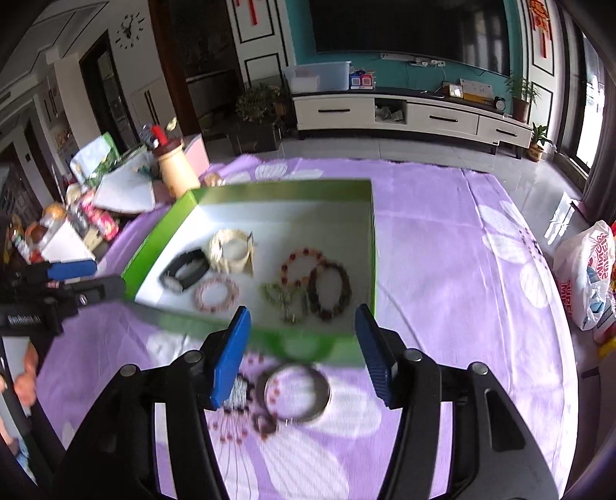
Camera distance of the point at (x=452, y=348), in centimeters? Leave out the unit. 18.5
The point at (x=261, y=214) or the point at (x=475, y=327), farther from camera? point at (x=261, y=214)
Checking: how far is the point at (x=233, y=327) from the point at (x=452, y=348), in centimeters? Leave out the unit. 20.8
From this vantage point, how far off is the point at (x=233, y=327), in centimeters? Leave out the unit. 9.3
